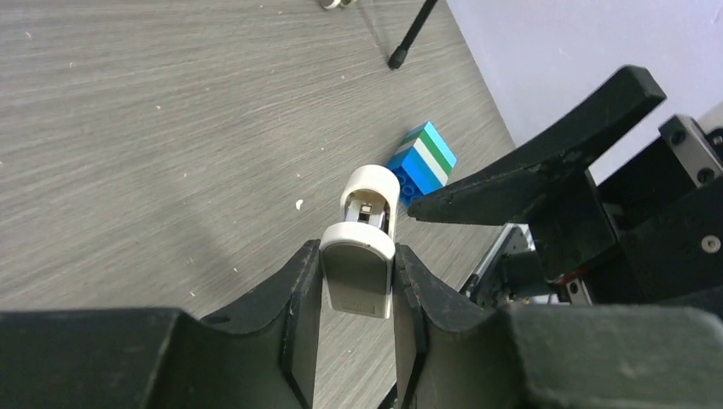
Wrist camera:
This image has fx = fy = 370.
Prompt: Distance between the spot at pixel <47, 143> and the spot at pixel <463, 148> please
I need it in inches. Number only.
Response: 19.3

Prompt: ok so the spot at pixel <204, 231> and the spot at pixel <419, 176>, which one is further away from the camera in this shot
Response: spot at pixel <419, 176>

Prompt: What's the camera depth reading for the spot at pixel <170, 141>? I need it in inches. Number only.
Response: 10.5

